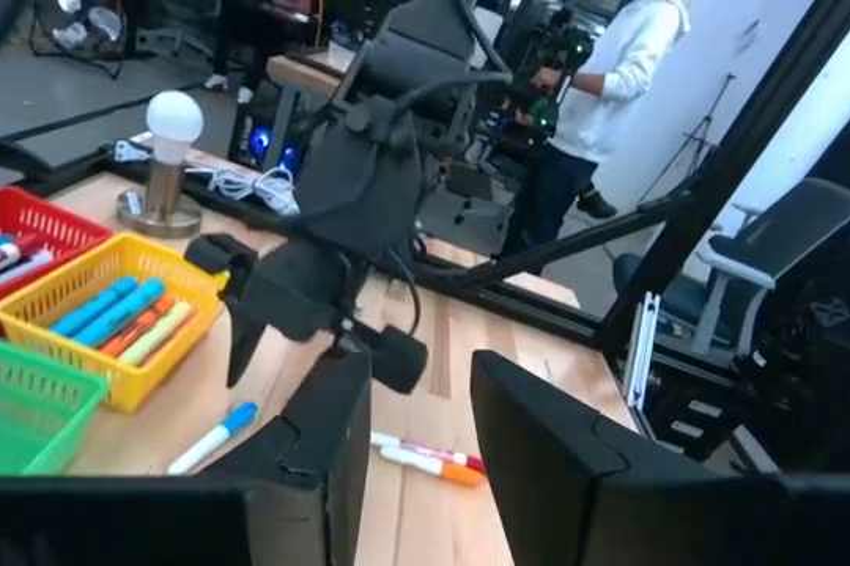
Prompt: Which way should you move, and how far in each direction, so you point directly at the marker at <241, 417>? (Unit: cm) A rough figure will do. Tell me briefly.
Response: Correction is 12 centimetres left and 17 centimetres down.

Prompt: I need the approach-axis distance from the fingertips to the marker at <241, 417>. (Unit: cm) A rough figure will do. Tell me briefly.
Response: Around 23 centimetres forward.

